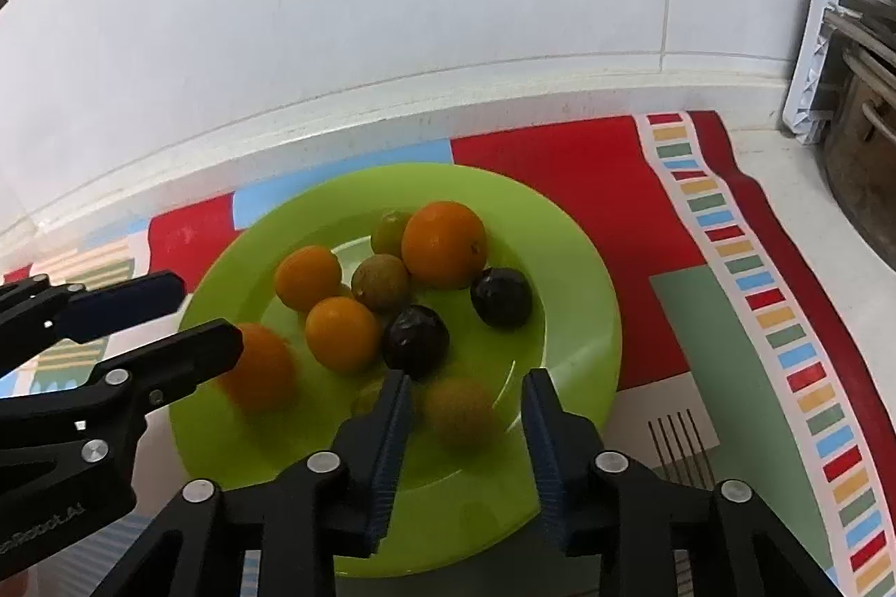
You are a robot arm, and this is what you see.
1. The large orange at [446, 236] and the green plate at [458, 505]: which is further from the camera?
large orange
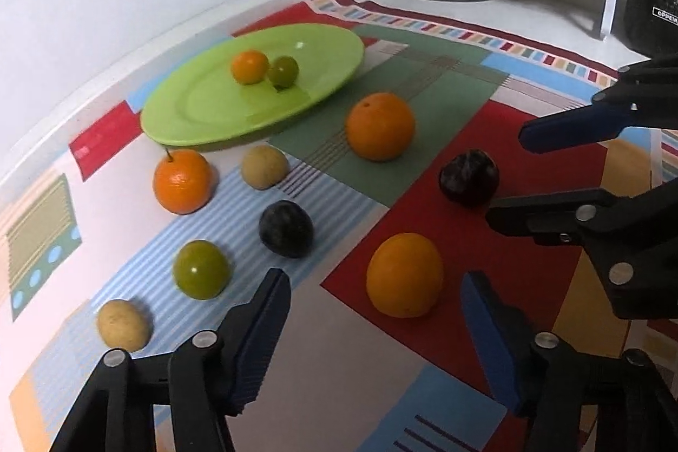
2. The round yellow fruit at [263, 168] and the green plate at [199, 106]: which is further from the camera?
green plate
